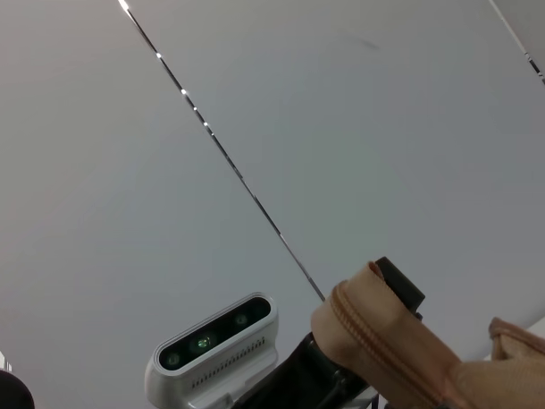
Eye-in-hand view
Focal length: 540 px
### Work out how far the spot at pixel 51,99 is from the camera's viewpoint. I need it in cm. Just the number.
70.0

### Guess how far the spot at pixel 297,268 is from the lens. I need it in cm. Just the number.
72.4

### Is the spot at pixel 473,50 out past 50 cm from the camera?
yes

